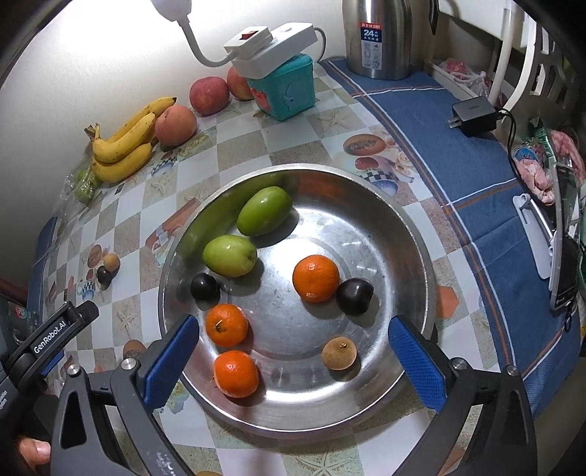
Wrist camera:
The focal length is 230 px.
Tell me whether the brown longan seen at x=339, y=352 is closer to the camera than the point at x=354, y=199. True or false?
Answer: true
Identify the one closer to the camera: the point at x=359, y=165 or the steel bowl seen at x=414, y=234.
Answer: steel bowl seen at x=414, y=234
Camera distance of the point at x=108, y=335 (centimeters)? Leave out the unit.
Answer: 21.5
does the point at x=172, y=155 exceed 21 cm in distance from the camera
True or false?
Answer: true
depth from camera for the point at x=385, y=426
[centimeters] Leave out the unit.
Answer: 13.5
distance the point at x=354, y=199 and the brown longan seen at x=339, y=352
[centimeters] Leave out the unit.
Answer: 13.1
